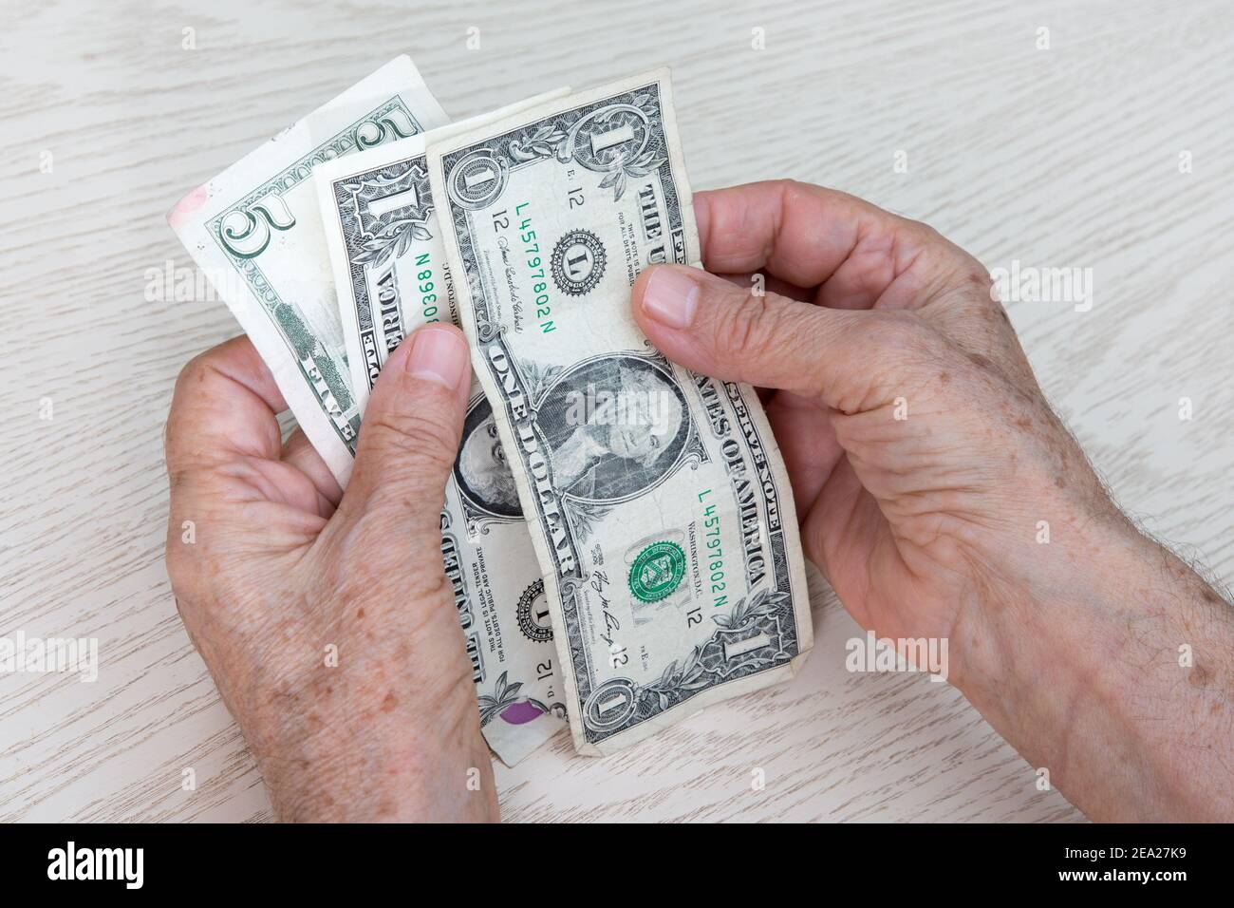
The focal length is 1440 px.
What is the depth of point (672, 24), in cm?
40.2
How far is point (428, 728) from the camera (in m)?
0.32
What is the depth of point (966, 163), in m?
0.41
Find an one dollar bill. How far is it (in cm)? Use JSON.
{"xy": [621, 416], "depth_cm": 35.2}
